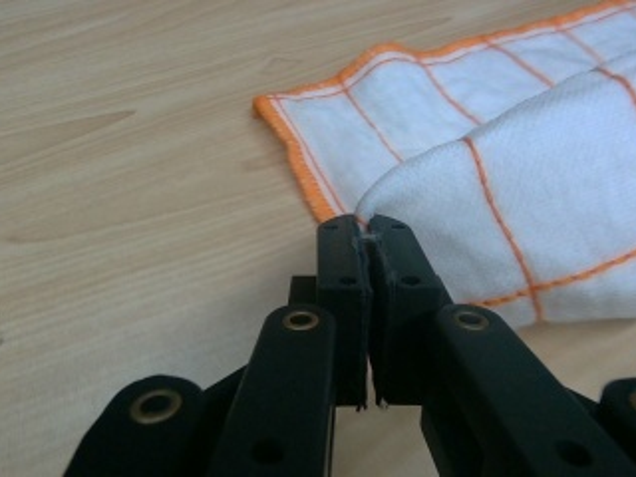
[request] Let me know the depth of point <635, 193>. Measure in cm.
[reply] I'd say 14.5 cm.
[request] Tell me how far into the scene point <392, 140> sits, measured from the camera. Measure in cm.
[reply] Roughly 18.3 cm.
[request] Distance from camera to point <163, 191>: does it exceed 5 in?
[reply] yes
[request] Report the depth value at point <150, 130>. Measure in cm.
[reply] Point <150, 130> sits about 18.9 cm away.
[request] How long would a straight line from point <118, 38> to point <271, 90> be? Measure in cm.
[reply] That's roughly 9.4 cm.
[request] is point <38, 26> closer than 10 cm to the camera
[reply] no
